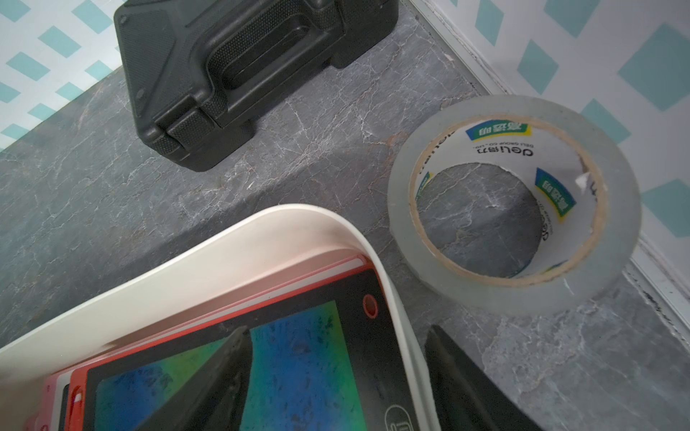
- In cm, how far is the tablet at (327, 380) from the fingertips along x, y and z, given camera axes x right, y down, z forward? Positive values mean it lies in that axis's positive direction from the fingertips.
= (-0.8, 4.6, 5.0)
- Along the camera's axes (x right, y down, z forward), how many cm is the tape roll from the gripper's fingertips in x, in y, and in z? Make each value positive if it lies on that axis's positive side of the fingertips.
= (9.8, -8.8, 3.4)
